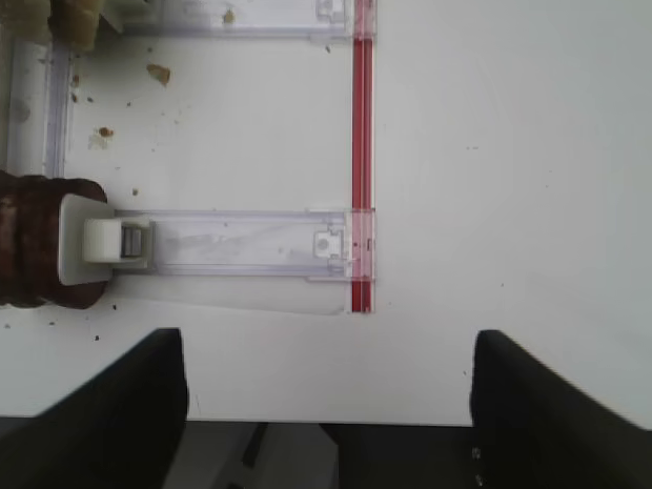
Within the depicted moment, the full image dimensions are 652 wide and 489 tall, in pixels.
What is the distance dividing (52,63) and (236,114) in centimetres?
10.4

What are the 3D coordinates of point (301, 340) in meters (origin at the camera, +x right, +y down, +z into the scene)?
(-0.013, 0.050, 0.271)

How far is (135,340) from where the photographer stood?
0.896 feet

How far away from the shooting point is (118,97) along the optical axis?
0.910ft

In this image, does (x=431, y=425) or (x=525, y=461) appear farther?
(x=431, y=425)

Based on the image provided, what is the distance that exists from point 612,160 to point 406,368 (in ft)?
0.51

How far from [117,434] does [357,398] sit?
19.6 cm

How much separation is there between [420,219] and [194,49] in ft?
0.50

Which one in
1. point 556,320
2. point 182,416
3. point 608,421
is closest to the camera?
point 608,421

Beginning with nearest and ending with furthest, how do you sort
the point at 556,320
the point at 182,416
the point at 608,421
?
1. the point at 608,421
2. the point at 182,416
3. the point at 556,320

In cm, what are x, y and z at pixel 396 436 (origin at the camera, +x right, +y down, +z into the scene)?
(3.8, 10.2, 27.7)

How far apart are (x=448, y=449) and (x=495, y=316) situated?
2.93 inches

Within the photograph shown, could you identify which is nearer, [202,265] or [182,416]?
[182,416]

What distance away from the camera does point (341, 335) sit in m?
0.27

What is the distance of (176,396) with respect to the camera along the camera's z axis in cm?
11.3

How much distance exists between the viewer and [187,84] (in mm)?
277

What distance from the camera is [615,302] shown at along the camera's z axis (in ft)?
0.88

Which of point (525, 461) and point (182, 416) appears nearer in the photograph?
point (525, 461)

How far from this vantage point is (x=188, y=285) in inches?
10.73

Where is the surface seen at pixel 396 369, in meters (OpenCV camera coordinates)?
(0.037, 0.065, 0.270)

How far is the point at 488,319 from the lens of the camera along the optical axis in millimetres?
269

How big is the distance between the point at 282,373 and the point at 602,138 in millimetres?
209

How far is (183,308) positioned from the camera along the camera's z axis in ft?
0.89
